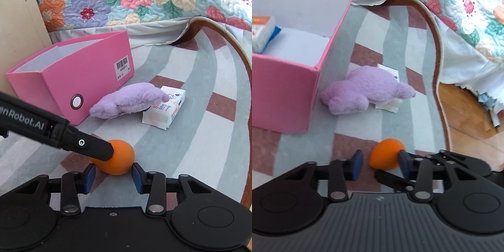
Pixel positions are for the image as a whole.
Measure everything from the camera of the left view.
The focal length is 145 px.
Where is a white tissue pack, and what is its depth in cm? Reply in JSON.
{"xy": [164, 109], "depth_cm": 19.2}
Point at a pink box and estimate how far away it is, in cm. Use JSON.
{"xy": [59, 77], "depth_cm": 18.0}
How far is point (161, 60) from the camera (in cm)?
33.5
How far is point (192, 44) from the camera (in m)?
0.308
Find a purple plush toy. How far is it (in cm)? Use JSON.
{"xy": [127, 102], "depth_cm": 18.5}
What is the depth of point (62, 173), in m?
0.185
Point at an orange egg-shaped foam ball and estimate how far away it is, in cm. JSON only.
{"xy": [116, 156], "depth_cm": 13.3}
